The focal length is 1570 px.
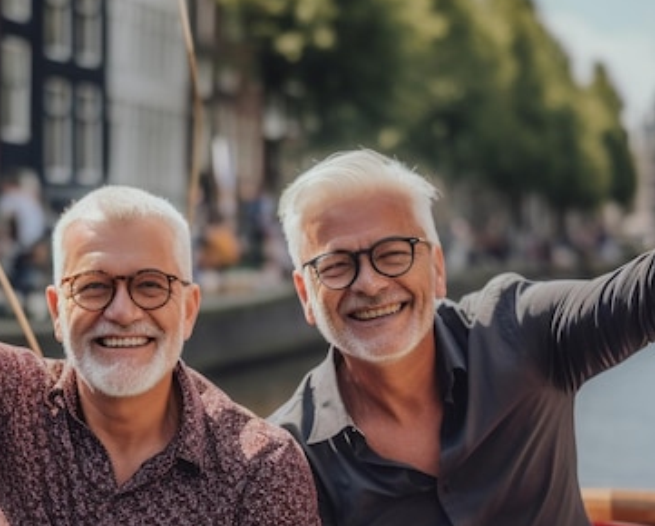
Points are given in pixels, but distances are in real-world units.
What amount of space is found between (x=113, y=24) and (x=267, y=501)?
29.5 meters

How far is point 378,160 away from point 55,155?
26196 millimetres

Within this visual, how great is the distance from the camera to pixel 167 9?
3396 cm

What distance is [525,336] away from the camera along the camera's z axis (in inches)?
107

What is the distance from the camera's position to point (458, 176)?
129 ft

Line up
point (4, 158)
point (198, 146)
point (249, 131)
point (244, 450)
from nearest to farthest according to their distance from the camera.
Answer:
point (244, 450) → point (198, 146) → point (4, 158) → point (249, 131)

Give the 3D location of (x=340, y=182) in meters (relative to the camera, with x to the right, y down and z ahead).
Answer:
(0.02, -0.14, 2.73)

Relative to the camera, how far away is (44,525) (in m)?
2.41

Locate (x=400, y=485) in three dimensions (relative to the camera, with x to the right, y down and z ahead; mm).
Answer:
(122, 373, 2630)

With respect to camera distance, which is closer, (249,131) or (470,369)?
(470,369)

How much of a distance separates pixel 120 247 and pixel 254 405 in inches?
463

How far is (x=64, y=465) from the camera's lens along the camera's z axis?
2.45 metres

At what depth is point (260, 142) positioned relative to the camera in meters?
37.2

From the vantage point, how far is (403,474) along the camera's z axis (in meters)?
2.63

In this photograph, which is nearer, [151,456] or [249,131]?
[151,456]

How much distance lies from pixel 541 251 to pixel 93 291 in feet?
155

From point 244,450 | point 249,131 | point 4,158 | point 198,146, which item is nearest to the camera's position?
point 244,450

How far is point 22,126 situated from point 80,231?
25.0 meters

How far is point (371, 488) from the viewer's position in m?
2.63

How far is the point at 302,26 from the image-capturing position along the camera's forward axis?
2887 centimetres

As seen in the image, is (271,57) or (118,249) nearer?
(118,249)

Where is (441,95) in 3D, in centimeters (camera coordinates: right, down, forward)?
(249, -366, 3407)

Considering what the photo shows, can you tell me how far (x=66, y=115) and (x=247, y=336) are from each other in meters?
12.2
